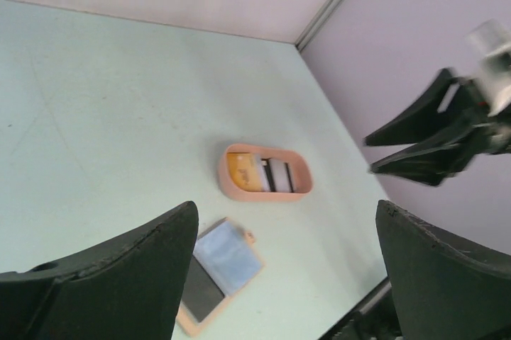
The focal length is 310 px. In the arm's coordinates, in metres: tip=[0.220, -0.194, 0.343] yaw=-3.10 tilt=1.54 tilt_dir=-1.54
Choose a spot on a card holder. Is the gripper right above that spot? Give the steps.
Card holder: at (218, 265)
Going straight down, the gripper lands at: (138, 325)
Gap right in the image ≈ 0.087 m
Gap up in the image ≈ 0.091 m
Image right, in the arm's axes = (cos(yaw), sin(yaw)) = (cos(-3.10), sin(-3.10)) = (-0.999, -0.042)
Image up, in the arm's axes = (-sin(yaw), cos(yaw)) = (0.042, -0.999)
Move = gap right × image right + gap up × image up = 0.087 × (-0.999, -0.042) + 0.091 × (0.042, -0.999) = (-0.083, -0.095) m
New position = tip + move = (0.220, -0.194) + (-0.083, -0.095) = (0.137, -0.289) m
Length of the move = √((-0.083)² + (-0.095)²) = 0.126 m
Lined up (within 0.02 m)? 0.126 ≥ 0.02, so no
